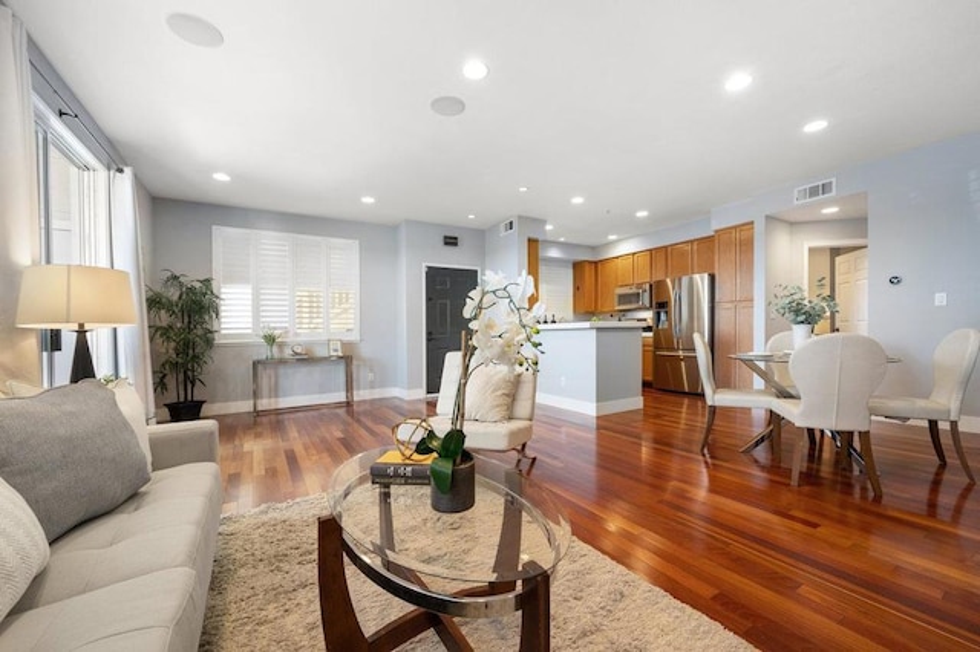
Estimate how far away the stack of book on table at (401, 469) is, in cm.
139.3
